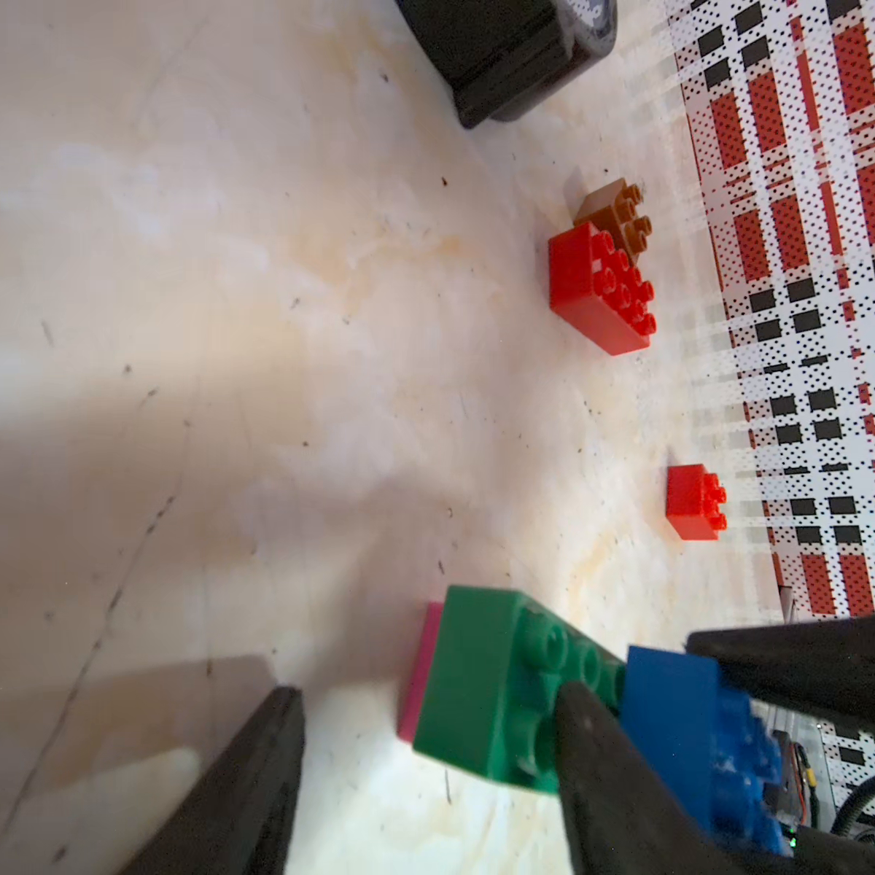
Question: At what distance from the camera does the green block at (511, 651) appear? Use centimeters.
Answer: 9.5 cm.

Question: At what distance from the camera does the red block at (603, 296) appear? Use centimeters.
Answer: 20.4 cm.

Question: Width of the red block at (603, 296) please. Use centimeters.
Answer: 3.7 cm.

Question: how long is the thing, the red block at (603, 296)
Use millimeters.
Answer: 68 mm.

